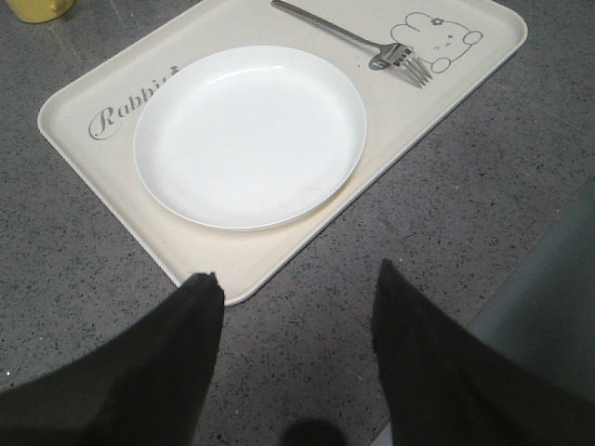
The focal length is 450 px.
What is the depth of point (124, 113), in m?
0.406
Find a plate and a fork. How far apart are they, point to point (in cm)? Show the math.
Plate: at (251, 137), depth: about 37.6 cm
Fork: at (397, 55), depth: about 41.0 cm
Offset across the image: about 14.9 cm
Depth offset = 41.0 - 37.6 = 3.4 cm
Straight-line distance = sqrt(offset across the image^2 + depth offset^2) = sqrt(14.9^2 + 3.4^2) = 15.3 cm
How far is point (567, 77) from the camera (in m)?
0.383
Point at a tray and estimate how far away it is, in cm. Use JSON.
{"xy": [466, 37], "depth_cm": 41.8}
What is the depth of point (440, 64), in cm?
40.4
